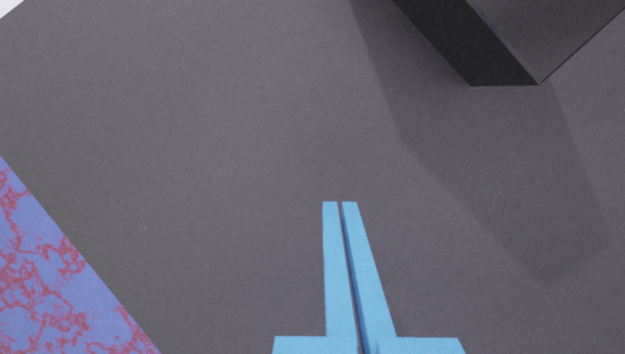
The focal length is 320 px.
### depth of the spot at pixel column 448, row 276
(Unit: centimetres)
20.1

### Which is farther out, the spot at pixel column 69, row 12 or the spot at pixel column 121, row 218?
spot at pixel column 121, row 218

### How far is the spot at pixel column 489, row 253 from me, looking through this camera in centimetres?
19.6

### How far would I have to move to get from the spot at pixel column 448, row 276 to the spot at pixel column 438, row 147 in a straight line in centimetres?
8.3

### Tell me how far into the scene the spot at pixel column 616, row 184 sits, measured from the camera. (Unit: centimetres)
18.1

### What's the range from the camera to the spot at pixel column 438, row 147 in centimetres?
18.0

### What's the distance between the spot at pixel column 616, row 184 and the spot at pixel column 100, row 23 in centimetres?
29.8

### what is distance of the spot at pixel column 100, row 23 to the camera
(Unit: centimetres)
17.0

